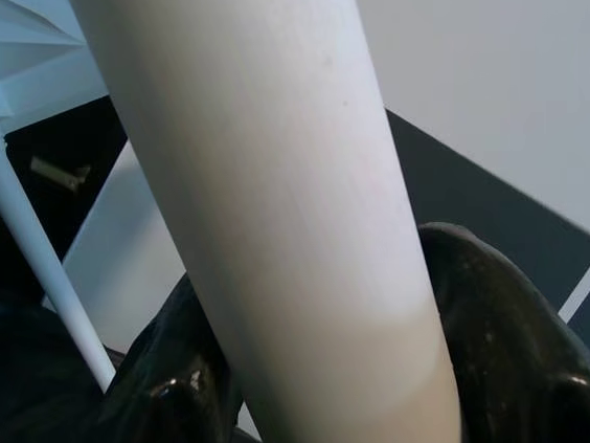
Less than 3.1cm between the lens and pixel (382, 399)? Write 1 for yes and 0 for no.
0
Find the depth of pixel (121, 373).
6.1cm
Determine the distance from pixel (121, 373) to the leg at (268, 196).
3.4cm
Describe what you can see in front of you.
A thick, smooth, off-white cylinder runs from the top of the view to the bottom, between my two glossy black fingers. Behind it are pale and dark grey flat surfaces, with a thinner pale pole and a very dark area on the left.
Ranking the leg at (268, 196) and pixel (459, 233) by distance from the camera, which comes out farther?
pixel (459, 233)
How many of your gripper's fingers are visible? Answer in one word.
Two
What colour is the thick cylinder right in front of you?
The thick cylinder is off-white.
